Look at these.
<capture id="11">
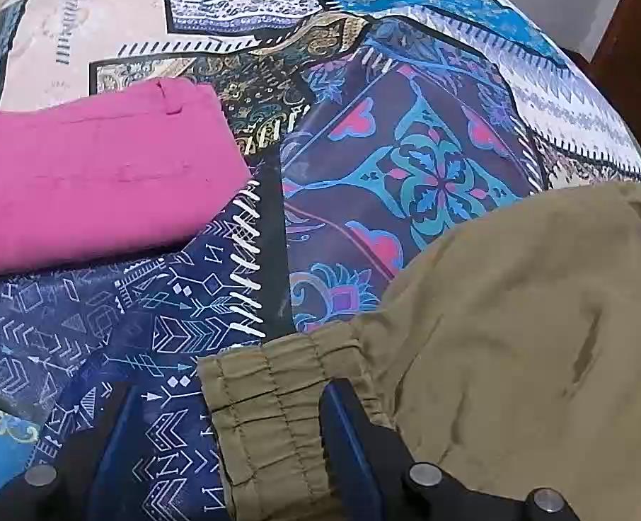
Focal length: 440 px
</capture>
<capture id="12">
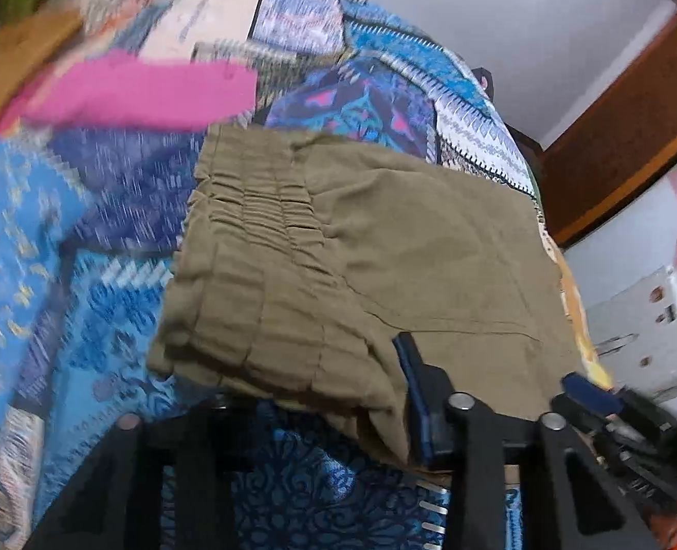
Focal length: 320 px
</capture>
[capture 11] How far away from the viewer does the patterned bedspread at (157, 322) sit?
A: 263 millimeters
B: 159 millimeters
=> B
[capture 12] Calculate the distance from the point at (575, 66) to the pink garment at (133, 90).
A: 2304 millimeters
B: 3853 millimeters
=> A
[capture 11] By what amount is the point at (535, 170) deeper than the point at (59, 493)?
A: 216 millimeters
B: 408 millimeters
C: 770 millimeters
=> A
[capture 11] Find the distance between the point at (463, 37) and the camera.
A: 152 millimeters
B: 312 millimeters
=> B
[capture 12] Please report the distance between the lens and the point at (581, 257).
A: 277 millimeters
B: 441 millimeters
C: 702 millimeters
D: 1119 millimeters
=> D
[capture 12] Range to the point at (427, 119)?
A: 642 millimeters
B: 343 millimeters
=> B
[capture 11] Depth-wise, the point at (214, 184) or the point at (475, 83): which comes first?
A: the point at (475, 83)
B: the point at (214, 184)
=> B
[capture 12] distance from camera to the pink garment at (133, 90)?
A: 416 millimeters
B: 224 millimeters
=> B
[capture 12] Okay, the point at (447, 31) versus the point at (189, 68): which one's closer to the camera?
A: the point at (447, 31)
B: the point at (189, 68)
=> B
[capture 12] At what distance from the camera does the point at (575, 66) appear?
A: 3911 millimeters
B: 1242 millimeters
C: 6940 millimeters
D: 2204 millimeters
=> B
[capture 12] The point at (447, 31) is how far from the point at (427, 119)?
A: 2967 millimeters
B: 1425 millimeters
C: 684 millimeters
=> B
